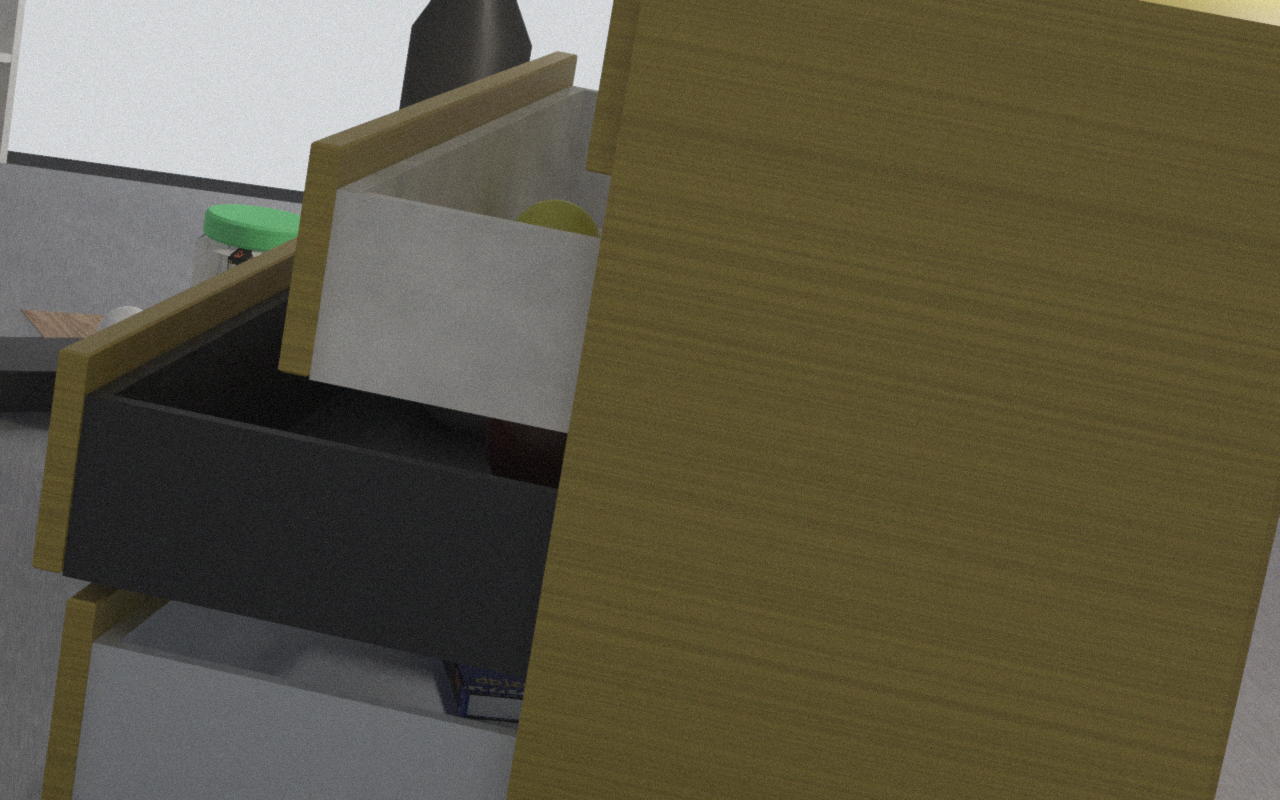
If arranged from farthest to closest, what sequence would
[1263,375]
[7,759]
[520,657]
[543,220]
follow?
[543,220] > [7,759] > [520,657] > [1263,375]

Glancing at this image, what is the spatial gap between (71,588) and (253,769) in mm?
341

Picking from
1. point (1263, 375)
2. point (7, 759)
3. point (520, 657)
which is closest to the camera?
point (1263, 375)

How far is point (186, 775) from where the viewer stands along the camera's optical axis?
1.12m

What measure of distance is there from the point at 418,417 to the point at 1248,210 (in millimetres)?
559

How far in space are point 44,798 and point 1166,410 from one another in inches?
18.35

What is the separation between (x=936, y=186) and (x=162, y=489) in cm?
32.2

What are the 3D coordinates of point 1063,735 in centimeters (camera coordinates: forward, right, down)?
(104.1, 15.6, 12.3)

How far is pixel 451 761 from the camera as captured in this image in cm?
109.6

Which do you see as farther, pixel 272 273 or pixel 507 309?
pixel 272 273

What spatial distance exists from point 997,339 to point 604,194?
1.672 feet

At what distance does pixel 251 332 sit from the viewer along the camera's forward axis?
4.182 feet

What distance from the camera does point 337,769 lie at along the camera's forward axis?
1.10 m

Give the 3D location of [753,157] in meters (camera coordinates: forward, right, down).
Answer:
(1.019, 0.041, -0.087)

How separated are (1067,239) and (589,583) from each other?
0.22 metres

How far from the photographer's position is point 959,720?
1.05 metres

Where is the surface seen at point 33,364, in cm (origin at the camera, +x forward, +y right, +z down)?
(173.7, -37.2, -2.2)

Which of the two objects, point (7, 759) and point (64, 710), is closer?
point (64, 710)

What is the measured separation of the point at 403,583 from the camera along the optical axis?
108.5 cm

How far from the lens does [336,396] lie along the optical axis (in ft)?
4.77

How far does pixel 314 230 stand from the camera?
1062 millimetres

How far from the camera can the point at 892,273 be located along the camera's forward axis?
101.9 cm

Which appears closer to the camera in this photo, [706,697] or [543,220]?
[706,697]
